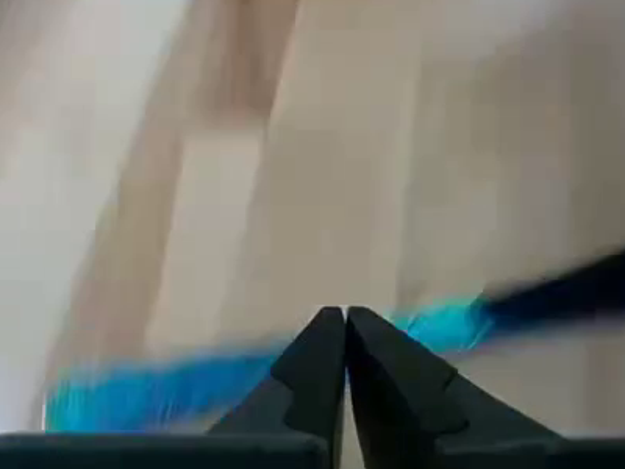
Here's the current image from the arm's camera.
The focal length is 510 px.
Measured from the camera, the spot at pixel (458, 88) is 16.0 centimetres away.
The camera is separated from the utensil @ (203, 385) by 12.5 centimetres.
The camera is separated from the spot at pixel (171, 385) by 12.6 centimetres.
The camera is separated from the spot at pixel (228, 325) by 13.2 centimetres.
